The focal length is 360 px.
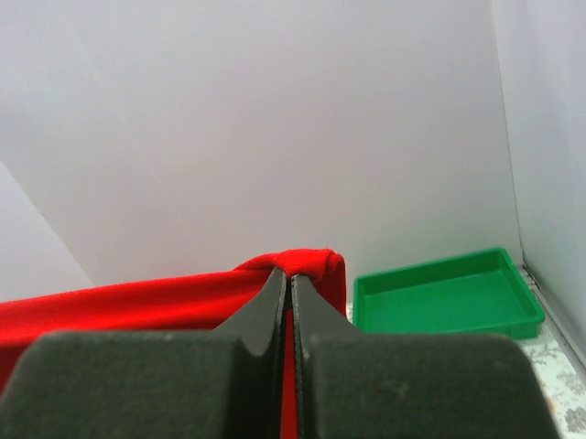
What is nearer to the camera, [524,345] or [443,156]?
[524,345]

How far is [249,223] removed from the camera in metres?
0.956

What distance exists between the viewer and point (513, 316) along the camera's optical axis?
0.745 meters

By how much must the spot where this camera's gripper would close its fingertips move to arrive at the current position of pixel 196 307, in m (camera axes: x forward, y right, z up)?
(0.040, -0.050, -0.025)

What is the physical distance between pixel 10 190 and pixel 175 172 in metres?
0.463

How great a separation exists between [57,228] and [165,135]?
0.475 meters

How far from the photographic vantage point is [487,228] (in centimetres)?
85.5

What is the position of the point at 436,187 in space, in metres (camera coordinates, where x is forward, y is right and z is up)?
(0.829, 0.330, 0.082)

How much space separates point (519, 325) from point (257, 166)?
0.645 m

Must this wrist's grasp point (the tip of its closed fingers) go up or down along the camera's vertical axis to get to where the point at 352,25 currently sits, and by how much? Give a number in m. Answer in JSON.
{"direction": "up", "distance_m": 0.413}

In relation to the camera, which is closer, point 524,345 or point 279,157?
point 524,345

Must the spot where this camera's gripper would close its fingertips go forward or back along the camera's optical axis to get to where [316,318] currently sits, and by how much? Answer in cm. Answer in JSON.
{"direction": "back", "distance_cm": 6.2}

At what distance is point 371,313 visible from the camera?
2.997ft

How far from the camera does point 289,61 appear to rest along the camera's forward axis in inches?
29.81

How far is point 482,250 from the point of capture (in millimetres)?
883

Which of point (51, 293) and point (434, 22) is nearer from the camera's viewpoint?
point (434, 22)

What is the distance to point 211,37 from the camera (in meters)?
0.759

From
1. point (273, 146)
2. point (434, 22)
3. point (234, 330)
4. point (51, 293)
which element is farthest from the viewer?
point (51, 293)

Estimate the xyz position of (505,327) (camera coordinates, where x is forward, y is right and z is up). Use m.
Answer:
(0.681, 0.407, -0.200)

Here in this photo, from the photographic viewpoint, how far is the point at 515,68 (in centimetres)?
62.0

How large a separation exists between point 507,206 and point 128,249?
1013 mm

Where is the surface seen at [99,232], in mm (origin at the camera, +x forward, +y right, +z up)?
(1037, -563, -27)

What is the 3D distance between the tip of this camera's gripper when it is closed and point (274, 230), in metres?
0.804

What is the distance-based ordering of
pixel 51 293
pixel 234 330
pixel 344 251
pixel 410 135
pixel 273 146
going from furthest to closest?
pixel 51 293 > pixel 344 251 > pixel 273 146 > pixel 410 135 > pixel 234 330

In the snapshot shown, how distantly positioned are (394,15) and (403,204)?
0.402 m

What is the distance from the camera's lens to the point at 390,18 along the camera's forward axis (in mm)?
691

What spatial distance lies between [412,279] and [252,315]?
907 mm
